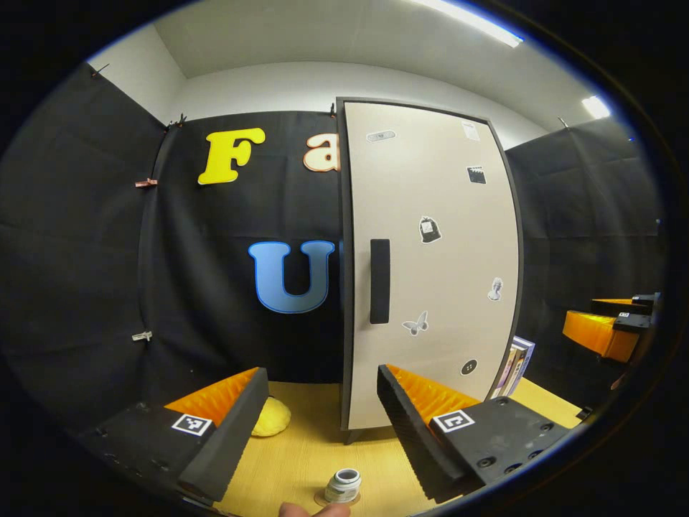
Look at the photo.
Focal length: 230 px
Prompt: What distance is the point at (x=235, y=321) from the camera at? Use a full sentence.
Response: Seen from the camera, the point at (x=235, y=321) lies at a depth of 792 millimeters.

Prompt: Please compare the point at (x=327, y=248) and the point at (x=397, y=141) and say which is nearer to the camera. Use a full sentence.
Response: Of the point at (x=327, y=248) and the point at (x=397, y=141), the shallower in depth is the point at (x=397, y=141).

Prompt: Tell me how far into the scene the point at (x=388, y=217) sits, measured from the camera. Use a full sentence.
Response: The camera is separated from the point at (x=388, y=217) by 392 millimeters.

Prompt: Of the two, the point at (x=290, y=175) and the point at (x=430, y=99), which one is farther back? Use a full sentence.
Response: Checking the point at (x=290, y=175) against the point at (x=430, y=99), the farther from the camera turns out to be the point at (x=430, y=99).

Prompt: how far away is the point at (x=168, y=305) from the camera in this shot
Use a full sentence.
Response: In camera coordinates, the point at (x=168, y=305) has a depth of 718 millimeters.

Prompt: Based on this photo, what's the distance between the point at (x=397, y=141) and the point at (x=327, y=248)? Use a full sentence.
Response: The point at (x=397, y=141) and the point at (x=327, y=248) are 540 millimeters apart.

